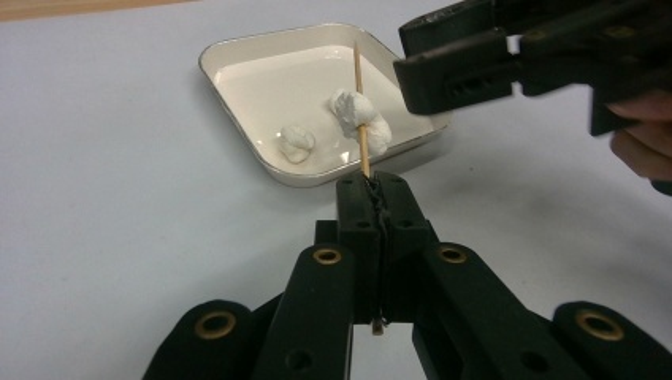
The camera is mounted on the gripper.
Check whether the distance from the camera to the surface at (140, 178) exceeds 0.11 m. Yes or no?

yes

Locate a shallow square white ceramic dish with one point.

(238, 51)

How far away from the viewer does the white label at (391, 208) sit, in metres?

not found

